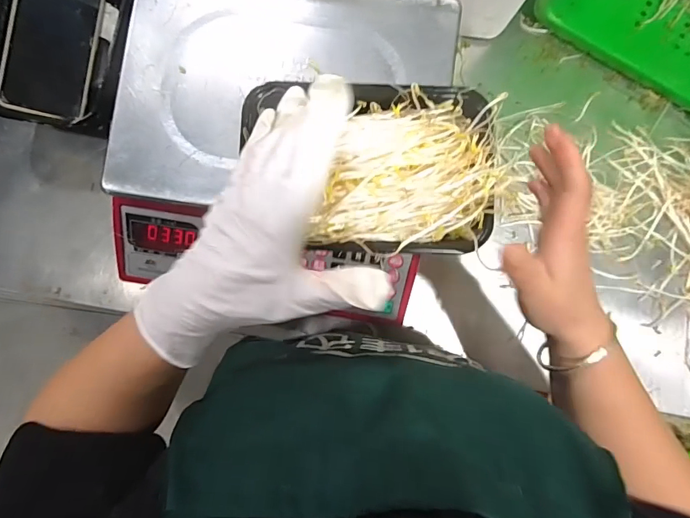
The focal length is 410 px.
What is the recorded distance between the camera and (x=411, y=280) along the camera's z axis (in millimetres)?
405

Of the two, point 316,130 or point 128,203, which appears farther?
point 128,203

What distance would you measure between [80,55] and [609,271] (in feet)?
2.04

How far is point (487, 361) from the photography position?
46.3 cm

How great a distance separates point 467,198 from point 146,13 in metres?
0.33

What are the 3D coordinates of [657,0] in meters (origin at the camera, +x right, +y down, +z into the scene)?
(0.350, -0.293, 0.477)

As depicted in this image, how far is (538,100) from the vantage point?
48.9 cm

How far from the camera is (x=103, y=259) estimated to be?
45.5cm

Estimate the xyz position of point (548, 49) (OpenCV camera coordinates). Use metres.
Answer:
(0.237, -0.248, 0.492)

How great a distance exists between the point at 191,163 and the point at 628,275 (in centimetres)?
48.0

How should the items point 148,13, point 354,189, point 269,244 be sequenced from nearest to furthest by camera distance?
1. point 269,244
2. point 354,189
3. point 148,13

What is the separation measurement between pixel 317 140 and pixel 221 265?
9.2cm

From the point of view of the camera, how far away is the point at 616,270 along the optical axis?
1.587 feet

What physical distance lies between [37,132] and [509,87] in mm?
548

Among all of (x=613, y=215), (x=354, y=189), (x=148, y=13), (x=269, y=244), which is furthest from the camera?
(x=613, y=215)

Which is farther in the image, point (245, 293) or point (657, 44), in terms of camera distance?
point (657, 44)

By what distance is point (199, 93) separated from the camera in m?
0.36

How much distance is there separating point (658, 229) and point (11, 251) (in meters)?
0.74

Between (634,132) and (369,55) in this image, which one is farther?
(634,132)

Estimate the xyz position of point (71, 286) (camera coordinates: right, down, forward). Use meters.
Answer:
(-0.313, 0.031, 0.457)

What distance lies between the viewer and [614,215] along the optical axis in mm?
471

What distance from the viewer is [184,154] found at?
14.01 inches

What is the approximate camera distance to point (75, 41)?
0.40 m
